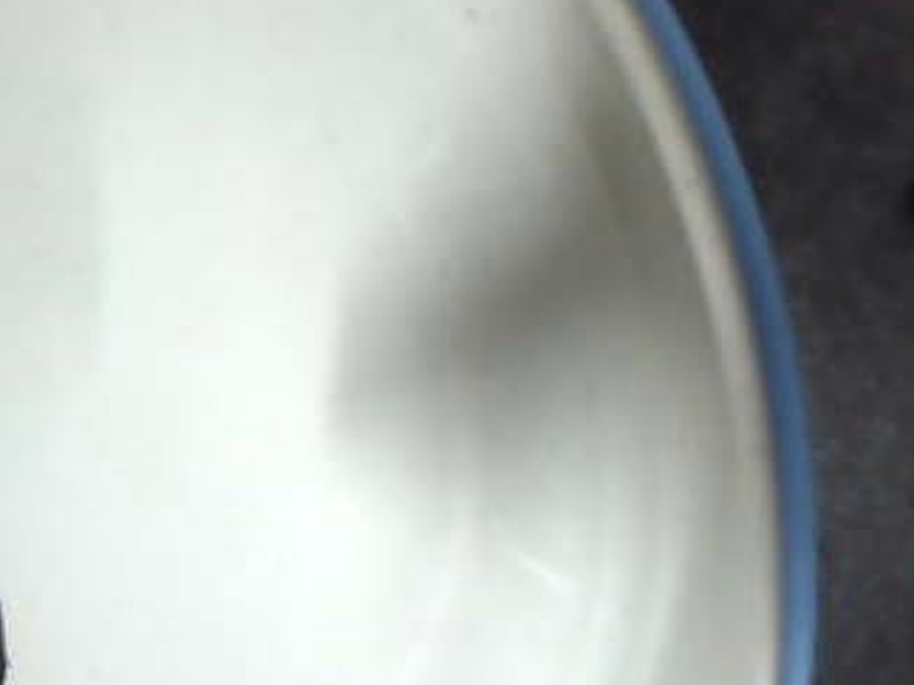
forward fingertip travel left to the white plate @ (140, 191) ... 5 centimetres
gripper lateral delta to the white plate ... Left: 4 centimetres
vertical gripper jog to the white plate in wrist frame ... Up: 3 centimetres
